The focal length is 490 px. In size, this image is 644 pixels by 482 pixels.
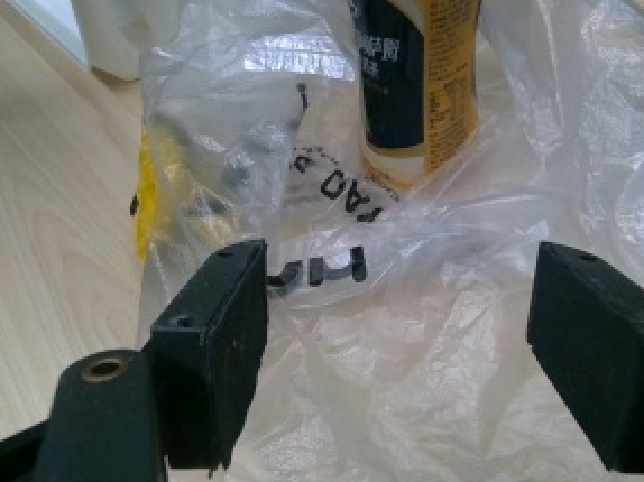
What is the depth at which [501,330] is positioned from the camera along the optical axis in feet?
0.608

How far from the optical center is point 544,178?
0.210m

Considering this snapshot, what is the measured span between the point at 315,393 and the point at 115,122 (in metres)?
0.233

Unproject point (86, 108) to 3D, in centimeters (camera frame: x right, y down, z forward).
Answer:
(-15.9, -9.0, 33.8)

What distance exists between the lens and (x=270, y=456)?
176mm

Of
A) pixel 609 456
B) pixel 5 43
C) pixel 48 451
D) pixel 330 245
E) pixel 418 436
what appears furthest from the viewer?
pixel 5 43

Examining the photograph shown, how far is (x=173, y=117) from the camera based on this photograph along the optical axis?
0.218 meters

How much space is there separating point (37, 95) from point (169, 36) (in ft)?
0.409

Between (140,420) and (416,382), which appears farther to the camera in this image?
(416,382)

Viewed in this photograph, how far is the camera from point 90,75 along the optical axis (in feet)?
1.193

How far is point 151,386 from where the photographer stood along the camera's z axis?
6.3cm

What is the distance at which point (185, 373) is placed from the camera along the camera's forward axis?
0.219ft

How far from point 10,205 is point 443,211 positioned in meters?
0.247

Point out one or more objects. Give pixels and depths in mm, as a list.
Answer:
- bag [438,339]: 188 mm

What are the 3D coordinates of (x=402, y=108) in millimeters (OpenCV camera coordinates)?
(35, -56, 206)

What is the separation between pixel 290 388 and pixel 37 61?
1.151 ft

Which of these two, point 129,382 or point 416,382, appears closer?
point 129,382

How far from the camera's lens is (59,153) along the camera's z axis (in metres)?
0.314
